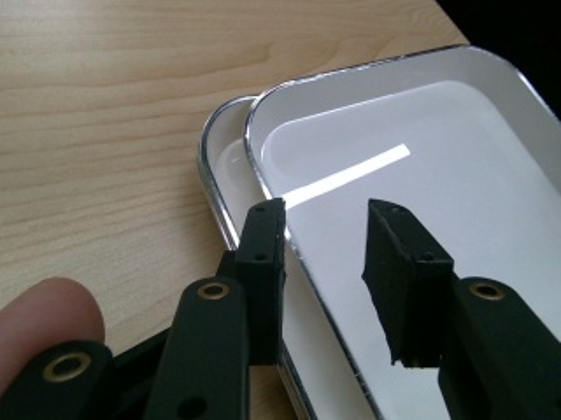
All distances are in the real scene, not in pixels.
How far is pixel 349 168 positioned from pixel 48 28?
14.4cm

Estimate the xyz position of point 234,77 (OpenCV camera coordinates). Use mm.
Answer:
(-23, -66, 188)

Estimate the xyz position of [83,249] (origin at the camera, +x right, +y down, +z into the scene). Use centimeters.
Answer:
(-6.5, 1.3, 12.6)

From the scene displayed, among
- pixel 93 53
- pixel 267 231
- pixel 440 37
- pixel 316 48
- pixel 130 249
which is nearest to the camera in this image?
pixel 267 231

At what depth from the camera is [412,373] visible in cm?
13.9

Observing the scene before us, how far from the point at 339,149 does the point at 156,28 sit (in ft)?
0.35

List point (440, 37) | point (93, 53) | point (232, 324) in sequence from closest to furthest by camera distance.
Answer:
point (232, 324)
point (93, 53)
point (440, 37)

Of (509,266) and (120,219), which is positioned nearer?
(120,219)

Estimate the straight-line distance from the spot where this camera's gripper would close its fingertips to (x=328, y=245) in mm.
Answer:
50

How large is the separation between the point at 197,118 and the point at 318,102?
0.06 meters

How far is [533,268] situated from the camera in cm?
18.9

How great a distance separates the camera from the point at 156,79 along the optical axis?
0.555 feet

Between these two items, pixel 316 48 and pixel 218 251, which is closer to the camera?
pixel 218 251

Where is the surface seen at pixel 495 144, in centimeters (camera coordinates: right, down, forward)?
(12.2, -3.7, 21.1)

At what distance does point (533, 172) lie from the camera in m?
0.21

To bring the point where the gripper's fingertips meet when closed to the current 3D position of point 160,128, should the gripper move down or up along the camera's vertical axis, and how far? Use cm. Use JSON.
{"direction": "up", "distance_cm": 4.0}

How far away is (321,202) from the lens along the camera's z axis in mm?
170

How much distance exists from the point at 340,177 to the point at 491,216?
3.38 inches

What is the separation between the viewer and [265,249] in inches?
3.06

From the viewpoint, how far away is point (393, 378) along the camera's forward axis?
0.14 m

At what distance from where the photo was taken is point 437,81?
0.704 ft

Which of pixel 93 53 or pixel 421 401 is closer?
pixel 421 401

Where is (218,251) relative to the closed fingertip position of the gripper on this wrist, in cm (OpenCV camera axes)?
(-3.7, 0.9, 3.1)

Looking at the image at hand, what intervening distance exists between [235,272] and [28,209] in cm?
8.8

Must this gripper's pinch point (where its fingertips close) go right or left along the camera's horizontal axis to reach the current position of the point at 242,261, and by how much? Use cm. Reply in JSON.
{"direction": "left", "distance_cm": 2.1}

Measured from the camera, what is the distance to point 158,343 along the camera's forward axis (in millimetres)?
69

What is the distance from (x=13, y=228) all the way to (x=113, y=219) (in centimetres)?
2.9
